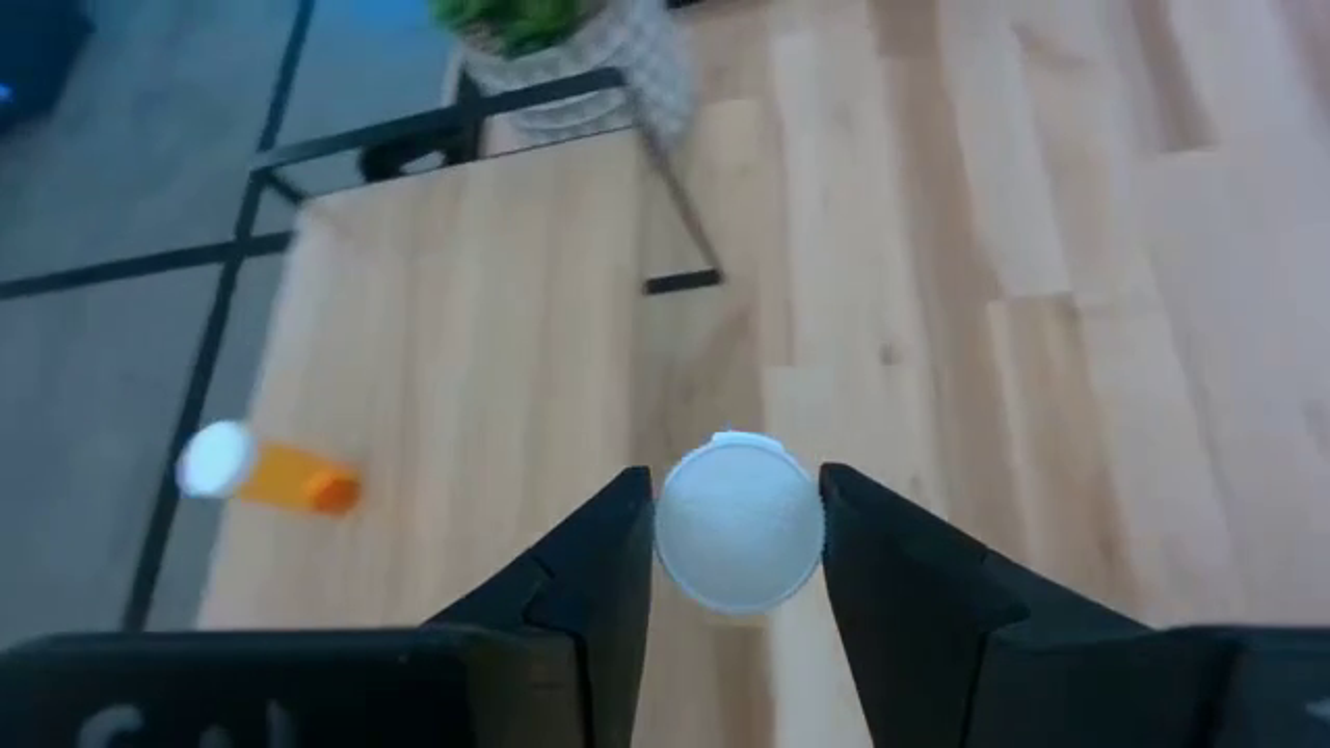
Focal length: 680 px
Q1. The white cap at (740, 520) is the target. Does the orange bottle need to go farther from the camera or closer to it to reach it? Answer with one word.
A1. closer

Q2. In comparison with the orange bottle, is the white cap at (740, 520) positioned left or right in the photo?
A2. right

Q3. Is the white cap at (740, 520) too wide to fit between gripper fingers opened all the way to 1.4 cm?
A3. yes

